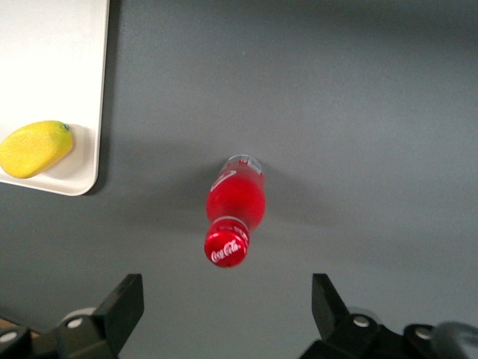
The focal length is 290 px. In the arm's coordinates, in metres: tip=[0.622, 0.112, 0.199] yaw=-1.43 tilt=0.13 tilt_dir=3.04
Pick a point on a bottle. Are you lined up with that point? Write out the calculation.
Bottle: pixel (236, 197)
Where the gripper would land: (227, 257)
Offset right in the picture ≈ 0.003 m
Offset up in the picture ≈ 0.022 m
Picture right, in the arm's axes = (cos(yaw), sin(yaw)) = (cos(-1.43), sin(-1.43)) = (0.140, -0.990)
Picture up, in the arm's axes = (-sin(yaw), cos(yaw)) = (0.990, 0.140)
Move = offset right · picture right + offset up · picture up = 0.003 · (0.140, -0.990) + 0.022 · (0.990, 0.140) = (0.022, 0.000) m
Target = tip + move = (0.622, 0.112) + (0.022, 0.000) = (0.644, 0.112) m
Length of the move = √(0.022² + 0.000²) = 0.022 m
Lined up (within 0.02 m)? 0.022 ≥ 0.02, so no
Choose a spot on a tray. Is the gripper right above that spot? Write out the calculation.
Tray: pixel (52, 39)
Where the gripper would land: (227, 257)
Offset right in the picture ≈ -0.202 m
Offset up in the picture ≈ 0.168 m
Picture right, in the arm's axes = (cos(yaw), sin(yaw)) = (cos(-1.43), sin(-1.43)) = (0.140, -0.990)
Picture up, in the arm's axes = (-sin(yaw), cos(yaw)) = (0.990, 0.140)
Move = offset right · picture right + offset up · picture up = -0.202 · (0.140, -0.990) + 0.168 · (0.990, 0.140) = (0.138, 0.224) m
Target = tip + move = (0.622, 0.112) + (0.138, 0.224) = (0.760, 0.336) m
Length of the move = √(0.138² + 0.224²) = 0.263 m
Lined up (within 0.02 m)? 0.263 ≥ 0.02, so no
